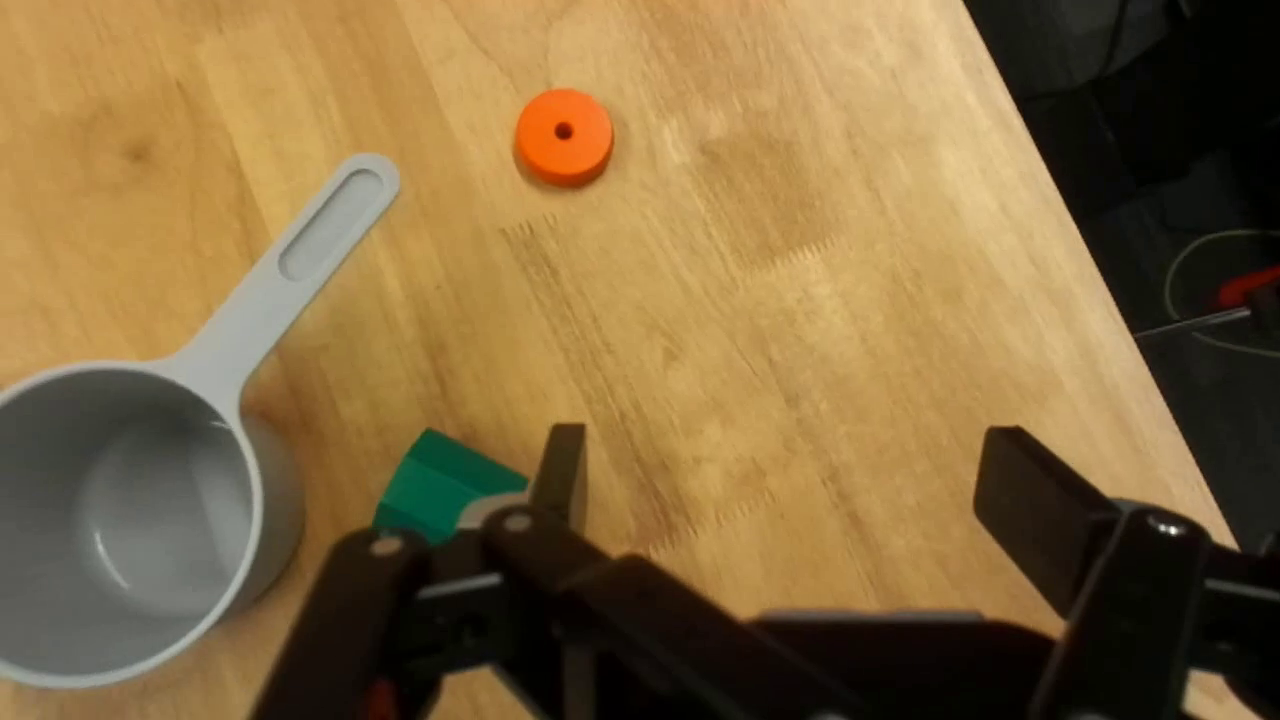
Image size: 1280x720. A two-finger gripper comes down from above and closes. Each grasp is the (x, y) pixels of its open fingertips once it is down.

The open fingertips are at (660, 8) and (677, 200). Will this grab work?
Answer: No

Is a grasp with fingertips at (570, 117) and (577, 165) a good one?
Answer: No

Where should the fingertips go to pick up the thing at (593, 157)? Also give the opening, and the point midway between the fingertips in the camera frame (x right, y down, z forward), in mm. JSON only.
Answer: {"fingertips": [[486, 139], [638, 145]], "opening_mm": 59, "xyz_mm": [-31, -87, 287]}

